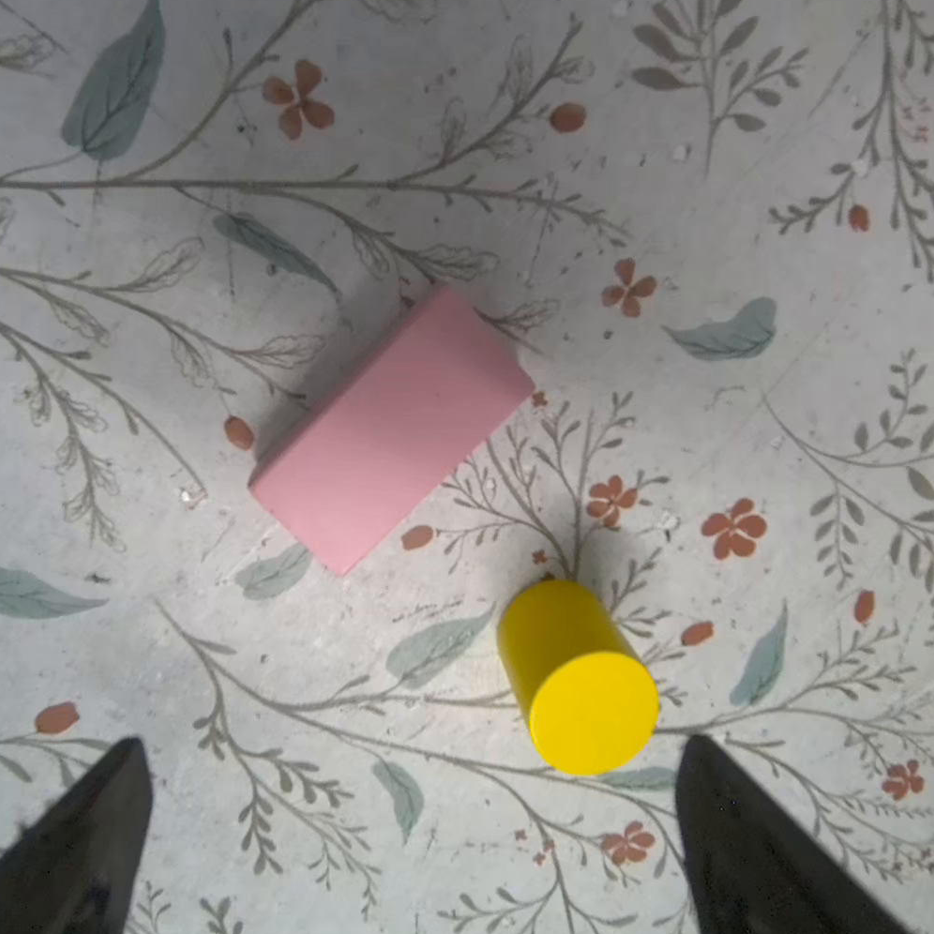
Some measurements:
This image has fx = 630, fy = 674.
Q: What move do the gripper fingers need, in their own frame, to reach the pink bar near x=439, y=384?
A: Head 0.7 cm right, 3.3 cm up and 6.2 cm forward.
Q: Relative to the gripper, how far over to the left or right is the yellow cylinder?
A: 3.8 cm right, more or less.
Q: How far ahead of your fingertips is the yellow cylinder, counting only the way the gripper faces?
A: Roughly 3.7 cm ahead of the tips.
